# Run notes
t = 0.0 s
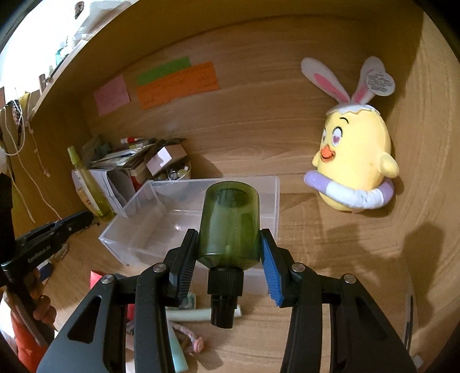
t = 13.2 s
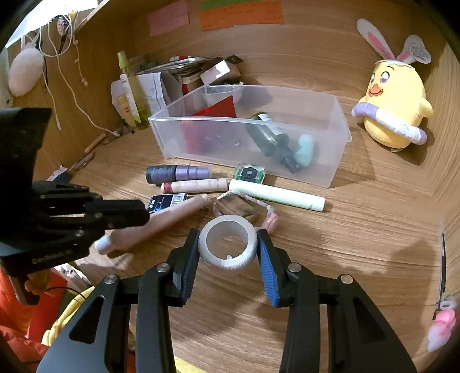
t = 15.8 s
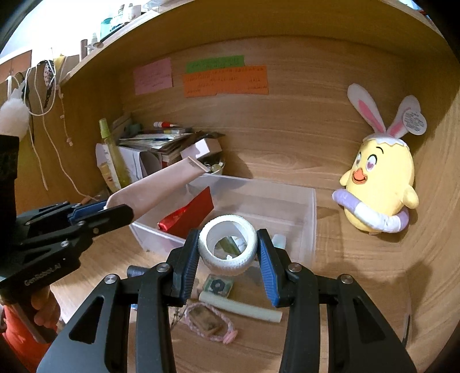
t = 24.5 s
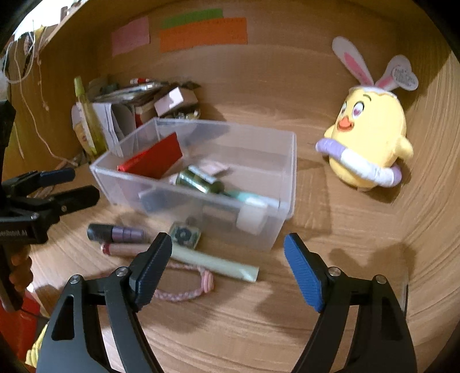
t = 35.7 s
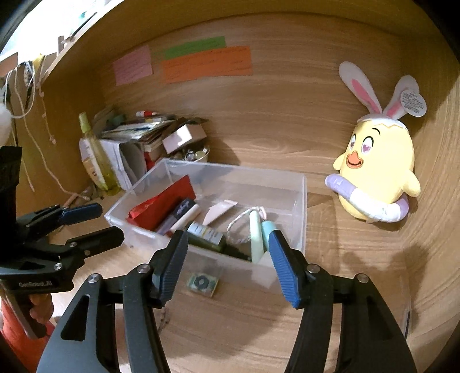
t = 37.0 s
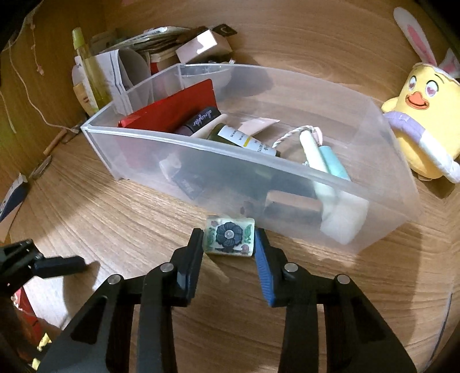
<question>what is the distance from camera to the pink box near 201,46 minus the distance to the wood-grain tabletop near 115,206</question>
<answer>0.051 meters</answer>
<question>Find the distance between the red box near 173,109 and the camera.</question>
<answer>0.167 meters</answer>
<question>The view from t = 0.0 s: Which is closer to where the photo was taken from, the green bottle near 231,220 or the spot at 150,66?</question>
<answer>the green bottle near 231,220</answer>
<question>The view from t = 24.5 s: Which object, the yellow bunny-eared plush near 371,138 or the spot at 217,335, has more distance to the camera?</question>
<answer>the yellow bunny-eared plush near 371,138</answer>
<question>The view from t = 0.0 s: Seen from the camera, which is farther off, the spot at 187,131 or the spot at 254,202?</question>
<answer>the spot at 187,131</answer>
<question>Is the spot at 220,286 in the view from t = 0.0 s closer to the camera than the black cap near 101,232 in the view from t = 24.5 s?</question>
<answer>yes</answer>
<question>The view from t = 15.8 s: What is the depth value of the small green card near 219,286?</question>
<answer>0.212 meters</answer>
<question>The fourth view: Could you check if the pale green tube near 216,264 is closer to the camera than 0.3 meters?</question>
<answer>yes</answer>
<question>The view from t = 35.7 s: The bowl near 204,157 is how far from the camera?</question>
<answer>0.369 meters</answer>
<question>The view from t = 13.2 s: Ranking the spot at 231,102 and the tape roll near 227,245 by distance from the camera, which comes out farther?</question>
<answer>the spot at 231,102</answer>
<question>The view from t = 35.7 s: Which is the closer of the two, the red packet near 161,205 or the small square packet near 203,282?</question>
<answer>the small square packet</answer>
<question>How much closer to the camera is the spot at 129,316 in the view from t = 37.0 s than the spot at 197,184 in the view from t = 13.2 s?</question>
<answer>0.153 meters</answer>
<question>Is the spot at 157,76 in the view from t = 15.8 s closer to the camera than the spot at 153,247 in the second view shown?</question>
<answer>no</answer>
